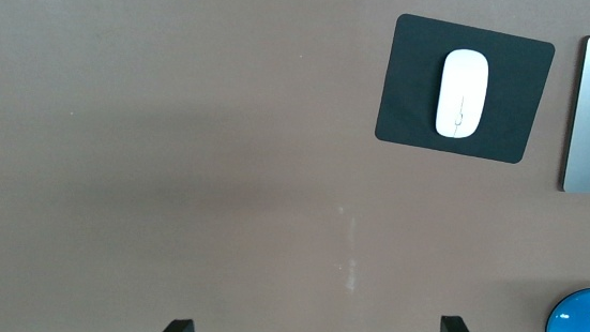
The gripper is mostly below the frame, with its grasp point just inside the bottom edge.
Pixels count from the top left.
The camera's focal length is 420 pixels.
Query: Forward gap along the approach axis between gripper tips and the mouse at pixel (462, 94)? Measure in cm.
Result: around 37.1cm
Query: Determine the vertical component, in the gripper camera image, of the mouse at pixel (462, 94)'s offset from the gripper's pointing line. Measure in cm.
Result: up by 12.3cm
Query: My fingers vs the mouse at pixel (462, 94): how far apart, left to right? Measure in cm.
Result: right by 15.6cm
